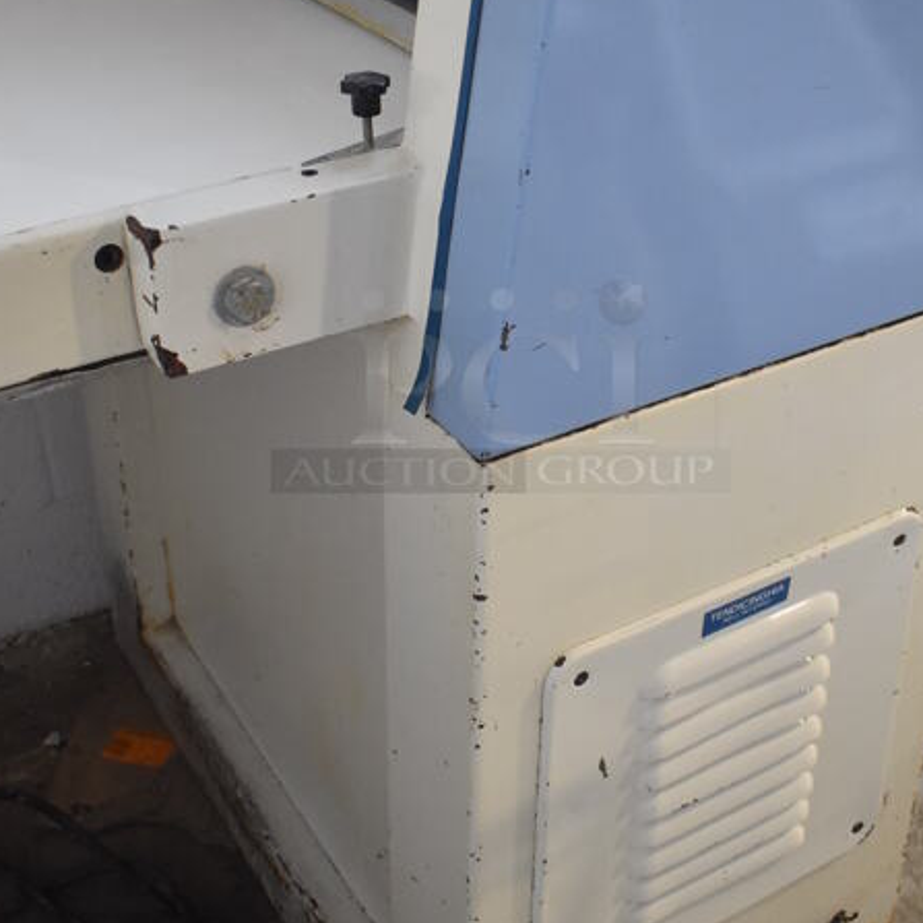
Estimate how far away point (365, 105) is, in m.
0.762
